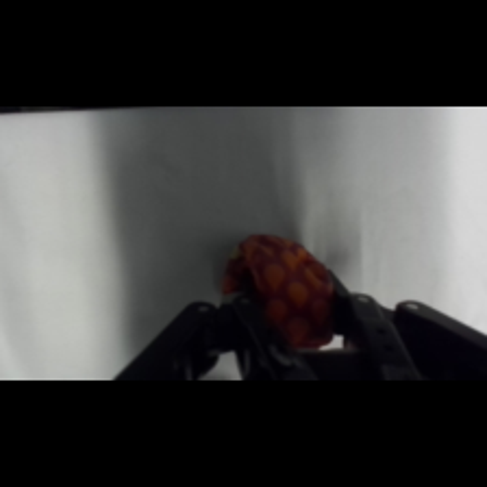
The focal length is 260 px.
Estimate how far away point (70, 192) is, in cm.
15.0
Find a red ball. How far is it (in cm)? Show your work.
Pixel: (285, 290)
Edge pixels: (237, 248), (331, 324)
Size in the image = sqrt((331 - 237)^2 + (324 - 248)^2) = 121 px
Actual size ≈ 6.0 cm
Distance = focal length * actual size / size in the image = 260 * 6.0 / 121 = 12.9 cm
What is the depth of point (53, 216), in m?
0.149
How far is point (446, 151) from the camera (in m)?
0.188
